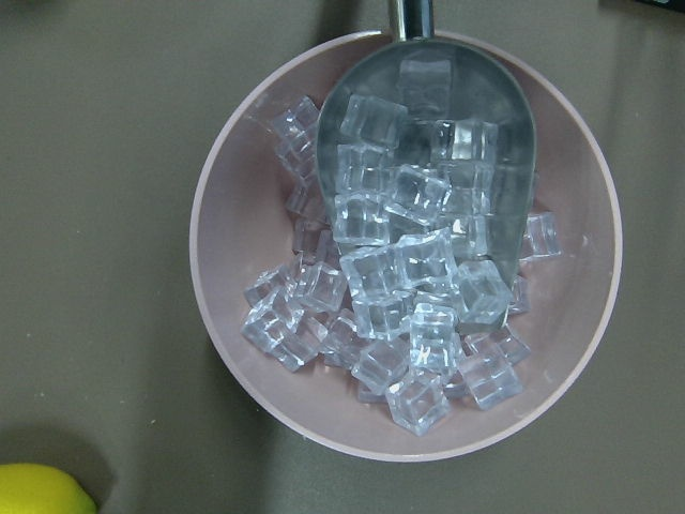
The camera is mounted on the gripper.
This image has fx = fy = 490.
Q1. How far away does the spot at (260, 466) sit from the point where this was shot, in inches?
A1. 13.0 inches

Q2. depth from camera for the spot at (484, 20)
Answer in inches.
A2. 13.2 inches

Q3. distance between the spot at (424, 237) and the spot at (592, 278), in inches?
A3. 3.6 inches

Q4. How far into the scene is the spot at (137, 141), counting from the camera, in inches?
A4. 13.0 inches

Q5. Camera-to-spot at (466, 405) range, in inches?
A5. 10.3 inches

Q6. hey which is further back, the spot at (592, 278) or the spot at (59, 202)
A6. The spot at (59, 202)

